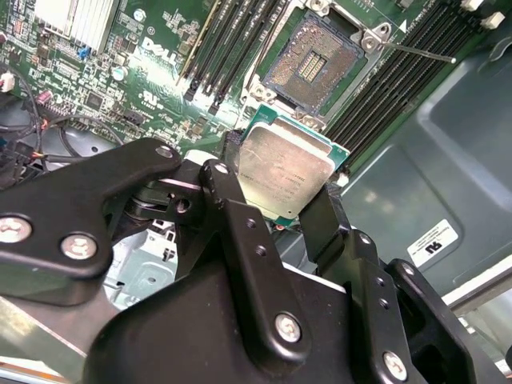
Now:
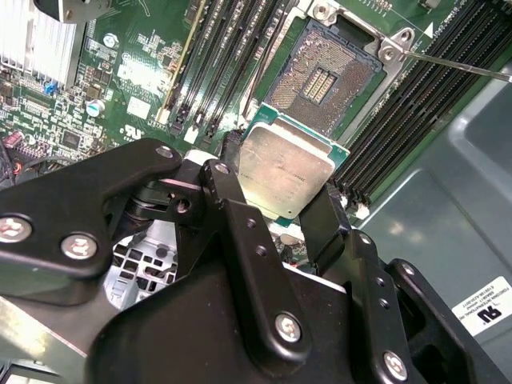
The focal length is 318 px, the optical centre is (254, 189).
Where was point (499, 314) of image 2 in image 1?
[440, 246]
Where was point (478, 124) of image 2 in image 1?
[440, 108]
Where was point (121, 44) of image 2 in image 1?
[148, 19]
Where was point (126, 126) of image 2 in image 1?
[145, 92]
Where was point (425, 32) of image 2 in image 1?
[399, 27]
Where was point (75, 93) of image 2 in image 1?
[103, 59]
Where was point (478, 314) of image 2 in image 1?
[426, 248]
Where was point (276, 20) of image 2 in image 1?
[279, 8]
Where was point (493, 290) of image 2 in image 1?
[438, 229]
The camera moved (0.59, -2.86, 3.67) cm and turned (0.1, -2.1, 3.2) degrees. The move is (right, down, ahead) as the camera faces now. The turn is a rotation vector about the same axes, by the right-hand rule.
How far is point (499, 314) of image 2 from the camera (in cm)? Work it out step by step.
Match in image 1: (440, 246)
Lens distortion: small
With the camera's turn undone = (440, 246) rotated by (-0.1, 2.1, -3.2) degrees = (459, 237)
Disparity in y = 237 − 314 = -77 px
Pixels from centre = 237 − 189 = 48 px
Depth = (focal length × move down − pixels from centre × move ahead) ÷ disparity = (318 × (-2.86) − 48 × 3.67) ÷ (-77) = (-909.48 − 176.16) ÷ (-77) = -1085.64 ÷ (-77) = 14.1 cm
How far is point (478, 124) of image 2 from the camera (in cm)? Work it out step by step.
Match in image 1: (440, 108)
Lens distortion: small
With the camera's turn undone = (440, 108) rotated by (-0.1, 2.1, -3.2) degrees = (451, 96)
Disparity in y = 96 − 124 = -28 px
Pixels from centre = 96 − 189 = -93 px
Depth = (focal length × move down − pixels from centre × move ahead) ÷ disparity = (318 × (-2.86) − (-93) × 3.67) ÷ (-28) = (-909.48 − (-341.31)) ÷ (-28) = -568.17 ÷ (-28) = 20.3 cm
